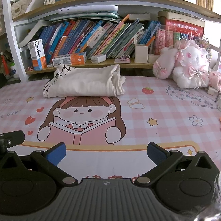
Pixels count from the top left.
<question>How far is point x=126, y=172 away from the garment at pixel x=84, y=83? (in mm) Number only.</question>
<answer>258</answer>
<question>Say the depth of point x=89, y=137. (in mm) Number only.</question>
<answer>253</answer>
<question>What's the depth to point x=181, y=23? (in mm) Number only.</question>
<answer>377</answer>
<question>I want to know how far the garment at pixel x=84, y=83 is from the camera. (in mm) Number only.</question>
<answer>350</answer>
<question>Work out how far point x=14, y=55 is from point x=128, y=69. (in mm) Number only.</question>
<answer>534</answer>
